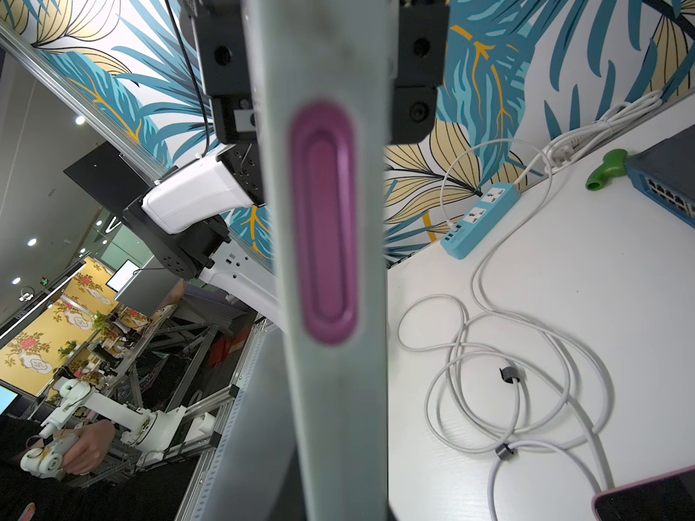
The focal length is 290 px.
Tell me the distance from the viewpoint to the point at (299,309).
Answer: 1.8in
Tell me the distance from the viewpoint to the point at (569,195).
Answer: 19.8in
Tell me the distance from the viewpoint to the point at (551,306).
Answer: 16.2in
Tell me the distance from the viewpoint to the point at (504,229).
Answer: 21.8in
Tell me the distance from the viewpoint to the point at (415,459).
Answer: 15.9in
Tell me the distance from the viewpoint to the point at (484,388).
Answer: 15.9in
